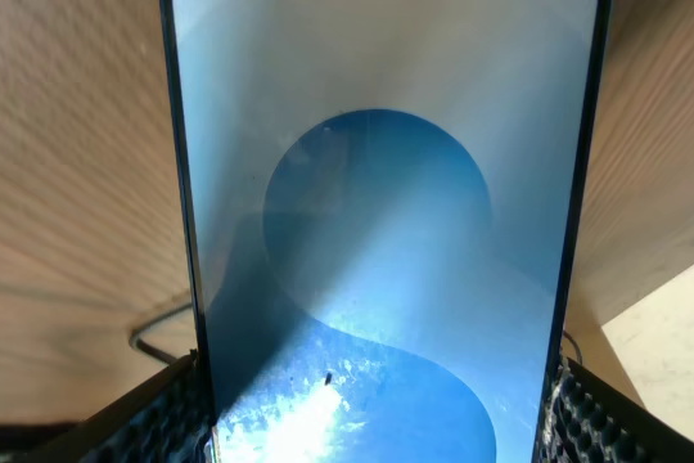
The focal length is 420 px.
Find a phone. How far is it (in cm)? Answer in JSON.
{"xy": [383, 120], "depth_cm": 7.2}
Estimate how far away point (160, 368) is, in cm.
32.2
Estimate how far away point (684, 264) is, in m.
0.550
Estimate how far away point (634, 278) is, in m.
0.544
